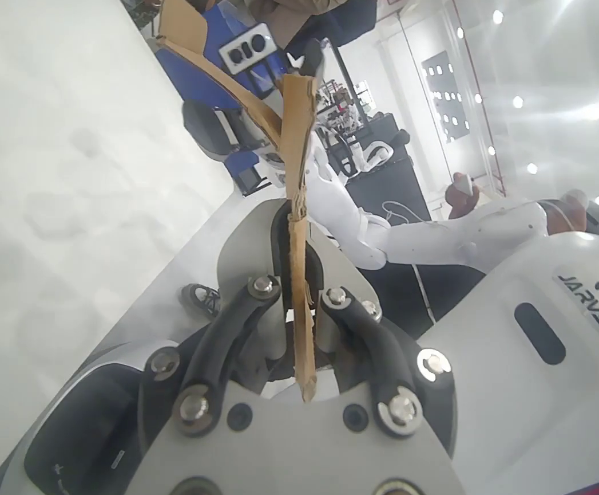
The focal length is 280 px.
**Question:** depth of pixel [453, 62]
**Answer:** Pixel [453, 62] lies at roughly 568 centimetres from the camera.

**Question:** depth of pixel [347, 164]
**Answer:** Pixel [347, 164] lies at roughly 342 centimetres from the camera.

**Question:** depth of pixel [209, 87]
**Answer:** Pixel [209, 87] lies at roughly 72 centimetres from the camera.

**Question:** depth of pixel [535, 149]
**Answer:** Pixel [535, 149] lies at roughly 504 centimetres from the camera.

**Question:** depth of pixel [476, 239]
**Answer:** Pixel [476, 239] lies at roughly 46 centimetres from the camera.

**Question:** depth of pixel [567, 0]
**Answer:** Pixel [567, 0] lies at roughly 337 centimetres from the camera.

**Question:** Distance of pixel [55, 124] from the lens?
**Answer:** In camera coordinates, pixel [55, 124] has a depth of 33 centimetres.

**Question:** Distance, pixel [55, 124] to pixel [347, 164]?
**Answer:** As the crow flies, pixel [55, 124] to pixel [347, 164] is 335 centimetres.

